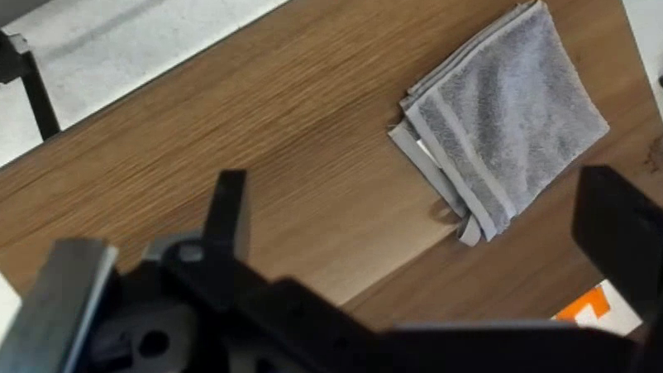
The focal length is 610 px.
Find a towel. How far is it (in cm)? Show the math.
Pixel: (511, 113)
Opposite edges: (425, 176), (577, 74)
Apparent size = √((577 - 425)² + (176 - 74)²) = 183 px
True size ≈ 19.5 cm
Distance from the camera = focal length · true size / apparent size = 610 · 19.5 / 183 = 65.0 cm
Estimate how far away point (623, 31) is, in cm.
68.7
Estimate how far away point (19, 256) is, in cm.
56.1
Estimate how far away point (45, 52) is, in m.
1.213
